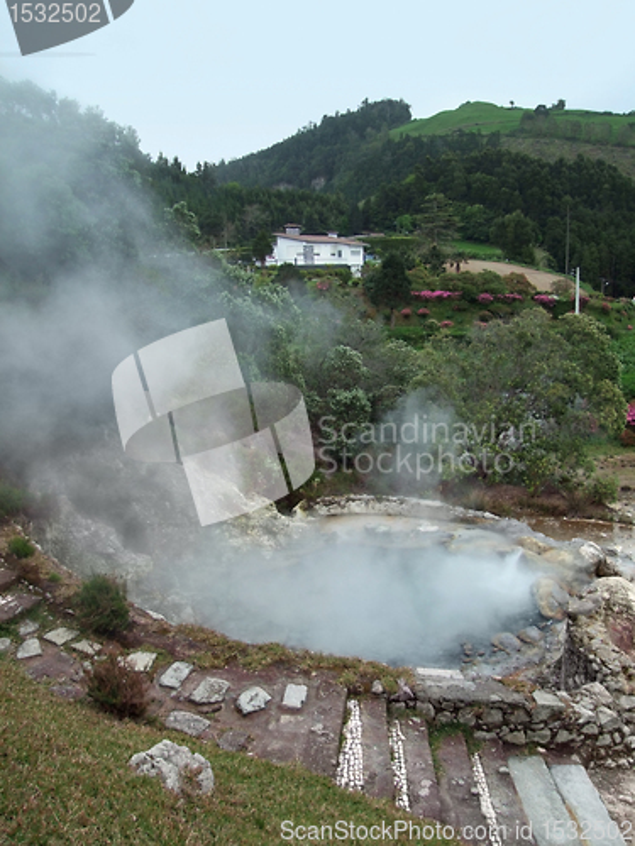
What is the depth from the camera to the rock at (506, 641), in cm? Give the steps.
Opposite edges: (491, 642), (520, 642)
Real span across the line of sight ≈ 35.9 cm
Apparent span = 520 - 491 = 29 px
Focal length ≈ 570 px
Distance = focal length * real span / apparent span = 570 * 35.9 / 29 = 705.6 cm
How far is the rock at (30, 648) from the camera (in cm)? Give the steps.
Opposite edges: (16, 652), (42, 651)
Real span across the line of sight ≈ 24.4 cm
Apparent span = sqrt((42 - 16)^2 + (652 - 651)^2) = 26 px
Distance = focal length * real span / apparent span = 570 * 24.4 / 26 = 534.9 cm
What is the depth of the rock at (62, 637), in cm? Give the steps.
Opposite edges: (43, 636), (78, 632)
Real span across the line of sight ≈ 35.4 cm
Apparent span = sqrt((78 - 43)^2 + (636 - 632)^2) = 35 px
Distance = focal length * real span / apparent span = 570 * 35.4 / 35 = 576.5 cm
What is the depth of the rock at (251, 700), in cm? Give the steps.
Opposite edges: (236, 708), (268, 693)
Real span across the line of sight ≈ 32.3 cm
Apparent span = sqrt((268 - 236)^2 + (708 - 693)^2) = 35 px
Distance = focal length * real span / apparent span = 570 * 32.3 / 35 = 526.0 cm
